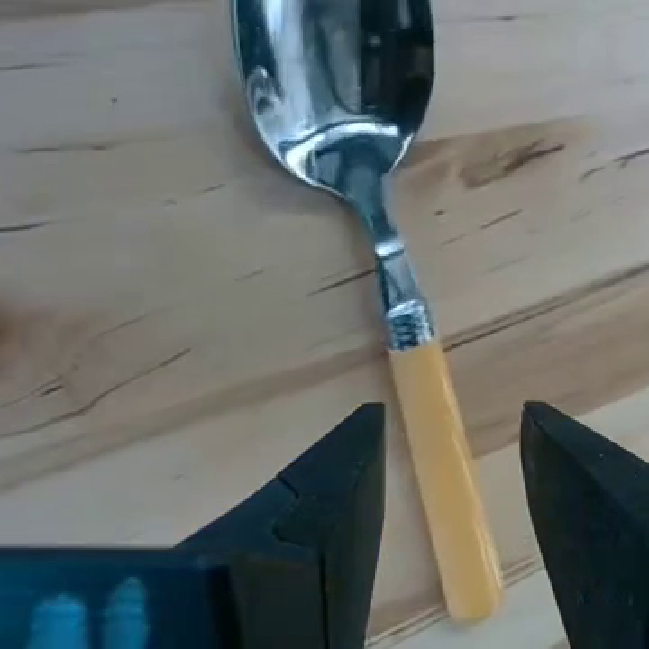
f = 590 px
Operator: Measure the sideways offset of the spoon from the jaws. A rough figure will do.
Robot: left by 1 inch
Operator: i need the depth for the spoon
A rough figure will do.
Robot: approximately 5 inches
